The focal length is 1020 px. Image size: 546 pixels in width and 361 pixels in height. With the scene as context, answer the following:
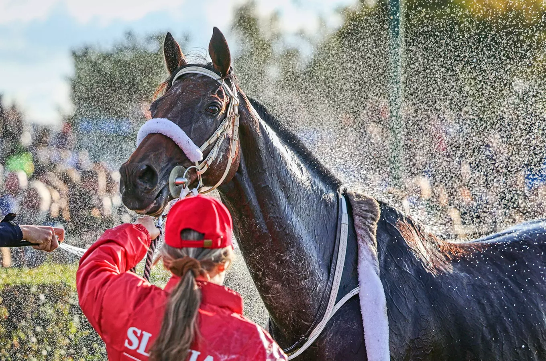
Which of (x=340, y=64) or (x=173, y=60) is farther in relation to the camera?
(x=340, y=64)

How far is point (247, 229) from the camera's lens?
183 inches

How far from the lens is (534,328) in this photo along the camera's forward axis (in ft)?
18.3

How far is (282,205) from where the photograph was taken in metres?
4.70

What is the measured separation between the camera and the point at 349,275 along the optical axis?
4793 mm

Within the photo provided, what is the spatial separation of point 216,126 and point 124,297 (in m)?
1.69

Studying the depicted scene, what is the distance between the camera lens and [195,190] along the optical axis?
436 centimetres

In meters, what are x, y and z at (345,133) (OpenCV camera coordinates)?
(1.07, -0.69, 15.09)

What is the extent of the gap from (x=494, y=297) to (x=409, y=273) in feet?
2.41

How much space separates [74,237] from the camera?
13.6 m

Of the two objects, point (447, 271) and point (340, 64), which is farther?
point (340, 64)

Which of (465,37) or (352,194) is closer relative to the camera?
(352,194)

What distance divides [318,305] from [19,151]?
11346mm

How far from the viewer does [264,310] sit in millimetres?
9617

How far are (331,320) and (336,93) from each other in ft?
36.7

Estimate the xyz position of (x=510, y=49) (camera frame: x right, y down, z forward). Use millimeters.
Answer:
(3543, -1965, 15281)

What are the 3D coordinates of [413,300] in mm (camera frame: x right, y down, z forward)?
(662, 567, 4824)

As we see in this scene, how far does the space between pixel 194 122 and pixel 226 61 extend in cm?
48

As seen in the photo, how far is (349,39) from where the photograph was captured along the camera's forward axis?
56.0 ft

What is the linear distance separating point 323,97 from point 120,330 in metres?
12.8

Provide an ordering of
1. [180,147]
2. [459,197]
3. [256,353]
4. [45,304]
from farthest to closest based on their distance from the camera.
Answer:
[459,197] → [45,304] → [180,147] → [256,353]

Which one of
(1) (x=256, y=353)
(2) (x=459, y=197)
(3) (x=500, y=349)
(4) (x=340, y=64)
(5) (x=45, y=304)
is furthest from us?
(4) (x=340, y=64)

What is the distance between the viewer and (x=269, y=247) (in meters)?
4.62
